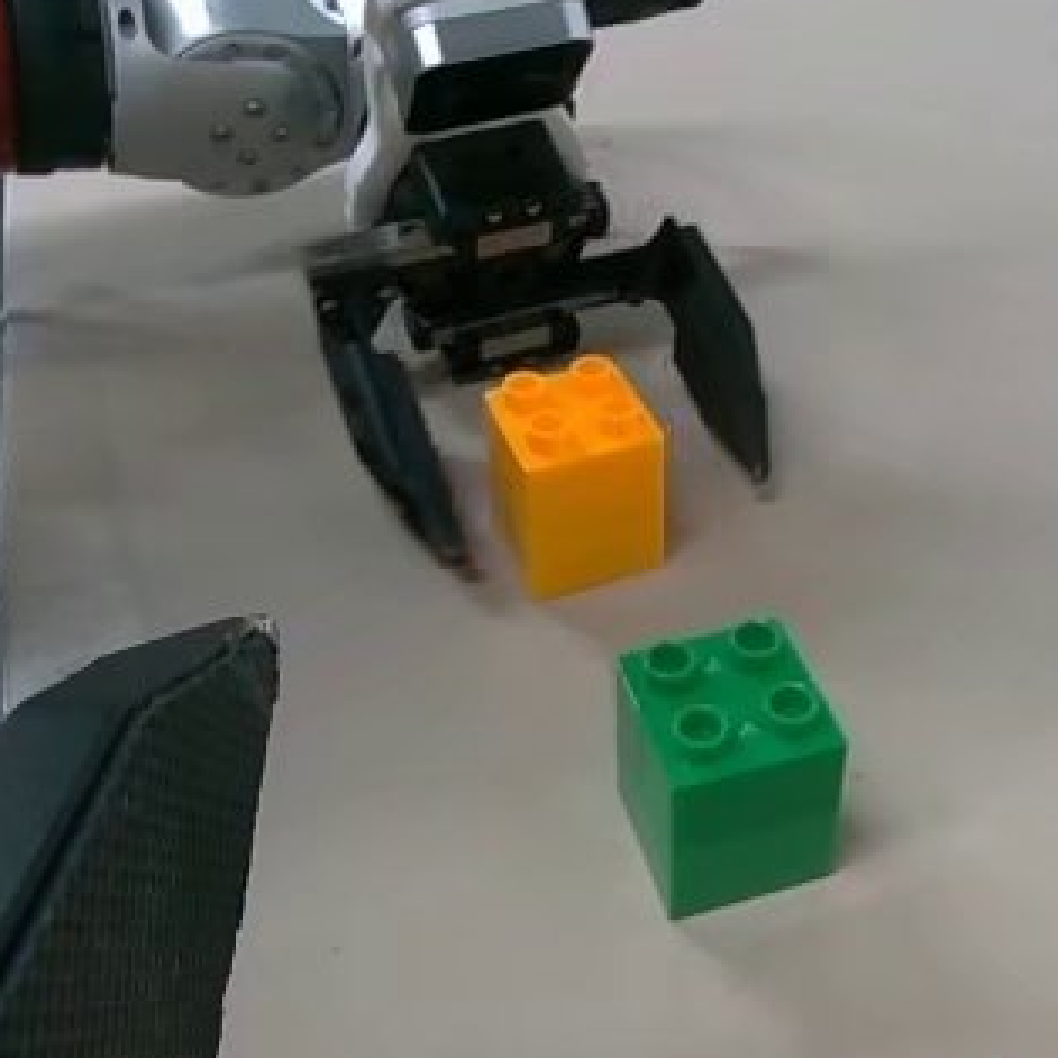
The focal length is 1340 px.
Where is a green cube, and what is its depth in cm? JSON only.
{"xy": [729, 732], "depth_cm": 20.6}
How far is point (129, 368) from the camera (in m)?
0.367
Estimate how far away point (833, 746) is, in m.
0.206
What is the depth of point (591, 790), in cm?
25.0
